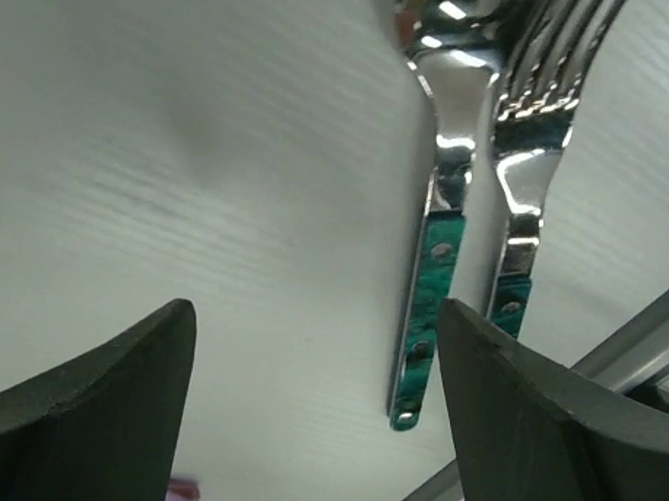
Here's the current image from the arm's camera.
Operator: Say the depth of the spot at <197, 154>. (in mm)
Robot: 153
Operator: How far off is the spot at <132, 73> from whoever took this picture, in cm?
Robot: 13.7
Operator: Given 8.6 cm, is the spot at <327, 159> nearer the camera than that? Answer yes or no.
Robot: no
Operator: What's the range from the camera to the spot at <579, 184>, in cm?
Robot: 17.9
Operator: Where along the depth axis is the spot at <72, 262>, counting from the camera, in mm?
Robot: 171
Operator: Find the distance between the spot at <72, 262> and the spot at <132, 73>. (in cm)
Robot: 6.5
